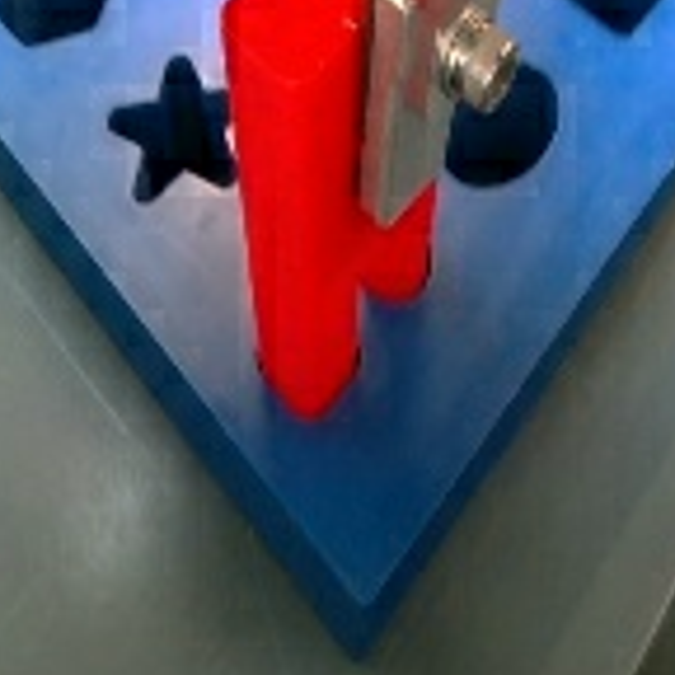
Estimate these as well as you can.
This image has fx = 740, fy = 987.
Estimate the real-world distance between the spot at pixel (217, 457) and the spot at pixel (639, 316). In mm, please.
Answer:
Roughly 152 millimetres.
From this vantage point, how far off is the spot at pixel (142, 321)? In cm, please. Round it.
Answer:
Close to 20 centimetres.
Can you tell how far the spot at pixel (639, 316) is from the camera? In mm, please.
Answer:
Maybe 262 millimetres.
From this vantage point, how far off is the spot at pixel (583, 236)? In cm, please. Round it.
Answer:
It's roughly 21 centimetres from the lens.
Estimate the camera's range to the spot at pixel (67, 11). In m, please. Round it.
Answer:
0.28 metres, roughly.
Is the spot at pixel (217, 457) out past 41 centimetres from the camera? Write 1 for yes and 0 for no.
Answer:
0
